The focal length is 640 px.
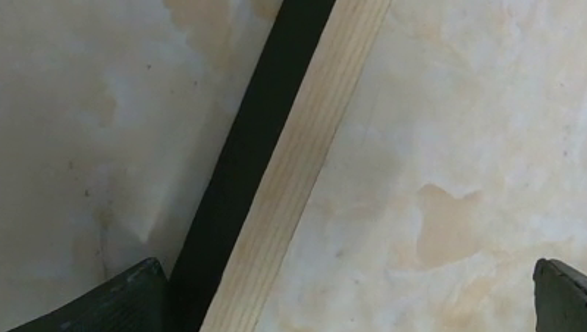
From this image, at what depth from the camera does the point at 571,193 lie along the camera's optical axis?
0.812 feet

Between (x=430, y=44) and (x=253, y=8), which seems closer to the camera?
(x=253, y=8)

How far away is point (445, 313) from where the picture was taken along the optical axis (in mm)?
221

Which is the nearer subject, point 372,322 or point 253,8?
point 253,8

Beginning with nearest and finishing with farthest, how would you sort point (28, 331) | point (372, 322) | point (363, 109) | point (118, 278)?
point (28, 331)
point (118, 278)
point (363, 109)
point (372, 322)

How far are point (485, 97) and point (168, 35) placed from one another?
0.358ft

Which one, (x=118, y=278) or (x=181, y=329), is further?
(x=181, y=329)

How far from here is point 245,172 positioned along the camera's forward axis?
157 mm

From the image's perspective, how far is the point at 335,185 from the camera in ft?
0.584

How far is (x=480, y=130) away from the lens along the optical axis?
8.15 inches

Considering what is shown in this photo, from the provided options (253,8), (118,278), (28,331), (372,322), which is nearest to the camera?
(28,331)

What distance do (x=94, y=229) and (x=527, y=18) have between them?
0.151m

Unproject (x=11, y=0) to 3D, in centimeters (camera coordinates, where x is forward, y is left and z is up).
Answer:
(12.4, 5.2, 3.1)

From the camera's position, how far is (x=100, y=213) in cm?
14.3

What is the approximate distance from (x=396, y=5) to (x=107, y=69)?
0.081 meters

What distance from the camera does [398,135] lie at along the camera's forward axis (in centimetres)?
18.7

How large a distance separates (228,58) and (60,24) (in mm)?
37

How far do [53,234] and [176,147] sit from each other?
0.032 metres

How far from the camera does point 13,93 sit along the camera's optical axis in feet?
0.421

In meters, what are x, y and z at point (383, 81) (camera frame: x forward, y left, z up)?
(0.179, -0.026, 0.024)

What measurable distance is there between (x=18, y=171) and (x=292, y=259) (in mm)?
75

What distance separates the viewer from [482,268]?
22.7 cm

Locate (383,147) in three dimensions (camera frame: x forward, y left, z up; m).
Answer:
(0.185, -0.027, 0.005)
